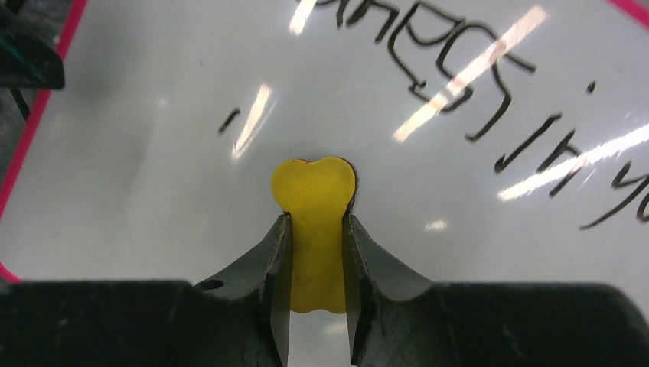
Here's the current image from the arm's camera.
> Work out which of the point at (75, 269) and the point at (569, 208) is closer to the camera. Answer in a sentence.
The point at (569, 208) sits closer.
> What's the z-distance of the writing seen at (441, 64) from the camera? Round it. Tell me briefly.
15 cm or so.
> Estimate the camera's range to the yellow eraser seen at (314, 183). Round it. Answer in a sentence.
The depth is 14 cm.
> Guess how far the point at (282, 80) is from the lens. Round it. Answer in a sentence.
That's 16 cm.
